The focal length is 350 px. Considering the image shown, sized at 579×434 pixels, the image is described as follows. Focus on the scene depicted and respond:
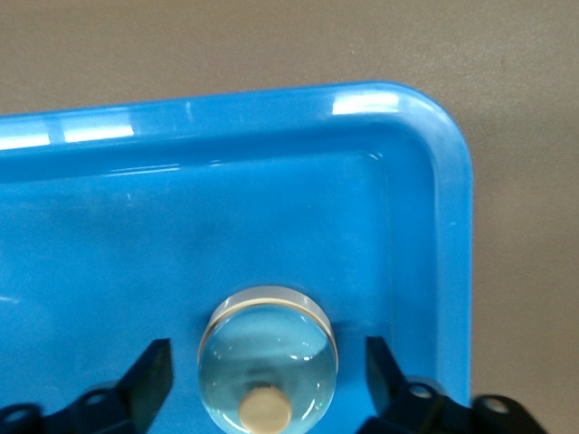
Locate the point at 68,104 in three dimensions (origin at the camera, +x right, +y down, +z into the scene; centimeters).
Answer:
(-9.6, -4.9, 14.8)

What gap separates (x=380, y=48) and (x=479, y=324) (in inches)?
5.39

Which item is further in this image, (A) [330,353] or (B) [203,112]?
(A) [330,353]

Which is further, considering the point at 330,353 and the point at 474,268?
the point at 474,268

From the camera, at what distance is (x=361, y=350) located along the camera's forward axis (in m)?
0.17

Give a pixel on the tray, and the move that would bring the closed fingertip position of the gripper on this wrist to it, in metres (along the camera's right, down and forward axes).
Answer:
(272,189), offset (0.003, -0.072, -0.012)

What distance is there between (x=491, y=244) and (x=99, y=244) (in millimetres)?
180

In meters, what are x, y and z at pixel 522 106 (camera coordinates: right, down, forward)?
(0.100, -0.049, 0.150)

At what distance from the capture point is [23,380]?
169 mm

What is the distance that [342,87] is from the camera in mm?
117

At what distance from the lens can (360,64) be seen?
5.77 inches

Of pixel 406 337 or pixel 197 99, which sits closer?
pixel 197 99

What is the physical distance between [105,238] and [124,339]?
0.165 feet

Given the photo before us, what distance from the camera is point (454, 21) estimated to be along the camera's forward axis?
0.471ft

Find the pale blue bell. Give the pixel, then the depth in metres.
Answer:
[269, 362], 0.132 metres

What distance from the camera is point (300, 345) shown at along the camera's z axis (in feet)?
0.44

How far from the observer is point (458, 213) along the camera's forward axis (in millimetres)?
129

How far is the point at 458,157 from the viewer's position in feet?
0.41

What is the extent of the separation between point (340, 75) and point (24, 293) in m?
0.17
